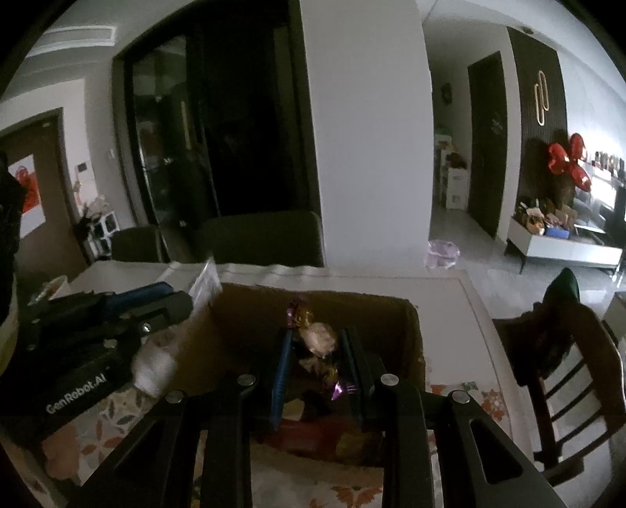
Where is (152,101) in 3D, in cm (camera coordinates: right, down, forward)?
(-119.6, -121.8, 111.4)

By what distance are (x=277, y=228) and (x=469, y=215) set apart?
3092 mm

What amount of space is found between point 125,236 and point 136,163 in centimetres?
117.1

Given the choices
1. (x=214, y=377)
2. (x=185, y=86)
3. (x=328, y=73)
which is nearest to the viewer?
(x=214, y=377)

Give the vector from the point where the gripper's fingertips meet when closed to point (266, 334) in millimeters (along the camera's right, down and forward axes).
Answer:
(-60, 39, 139)

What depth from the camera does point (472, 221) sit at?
8.389 ft

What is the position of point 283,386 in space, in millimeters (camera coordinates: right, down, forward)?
(-12, 42, 79)

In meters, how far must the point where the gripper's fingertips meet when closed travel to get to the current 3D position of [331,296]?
0.092

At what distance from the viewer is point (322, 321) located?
0.232 m

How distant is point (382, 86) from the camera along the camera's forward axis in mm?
869

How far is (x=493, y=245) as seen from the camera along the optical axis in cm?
199.6

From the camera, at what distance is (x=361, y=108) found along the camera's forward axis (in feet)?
3.109

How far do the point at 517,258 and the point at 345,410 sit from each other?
89.74 inches

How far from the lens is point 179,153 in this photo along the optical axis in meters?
1.338

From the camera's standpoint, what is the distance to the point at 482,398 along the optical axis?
0.753 feet

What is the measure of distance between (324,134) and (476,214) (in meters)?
2.455

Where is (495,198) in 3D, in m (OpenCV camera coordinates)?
(1.926, -0.763, 2.007)

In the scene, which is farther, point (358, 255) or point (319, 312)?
point (358, 255)

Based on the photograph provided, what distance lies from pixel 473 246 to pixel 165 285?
98.71 inches

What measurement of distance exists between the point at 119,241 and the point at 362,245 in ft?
4.005

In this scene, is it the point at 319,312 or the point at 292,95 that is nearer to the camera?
the point at 319,312

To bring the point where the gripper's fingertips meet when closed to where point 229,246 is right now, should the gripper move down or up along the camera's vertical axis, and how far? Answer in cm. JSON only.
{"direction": "up", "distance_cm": 9.7}

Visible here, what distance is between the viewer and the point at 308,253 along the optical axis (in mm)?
585

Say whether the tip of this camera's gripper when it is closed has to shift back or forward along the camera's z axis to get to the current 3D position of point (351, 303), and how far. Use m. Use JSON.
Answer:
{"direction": "forward", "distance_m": 0.085}

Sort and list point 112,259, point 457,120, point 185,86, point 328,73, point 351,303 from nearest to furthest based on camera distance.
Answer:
1. point 351,303
2. point 112,259
3. point 328,73
4. point 185,86
5. point 457,120

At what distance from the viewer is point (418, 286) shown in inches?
17.88

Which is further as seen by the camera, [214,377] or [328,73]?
[328,73]
